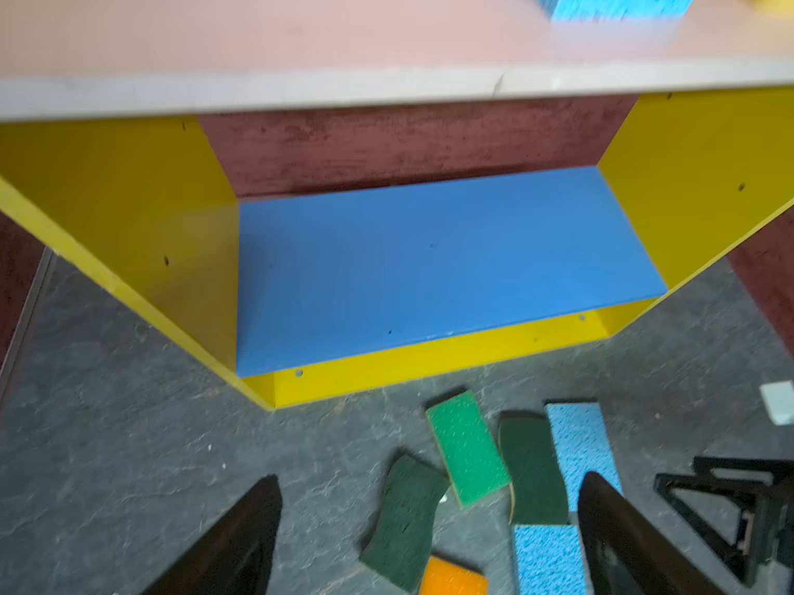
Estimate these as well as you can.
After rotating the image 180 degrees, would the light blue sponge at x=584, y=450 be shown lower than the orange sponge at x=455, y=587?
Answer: Yes
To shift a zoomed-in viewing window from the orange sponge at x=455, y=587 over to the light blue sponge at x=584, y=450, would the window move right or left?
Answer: Right
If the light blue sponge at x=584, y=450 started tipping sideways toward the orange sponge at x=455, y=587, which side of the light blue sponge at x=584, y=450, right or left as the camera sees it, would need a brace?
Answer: Left
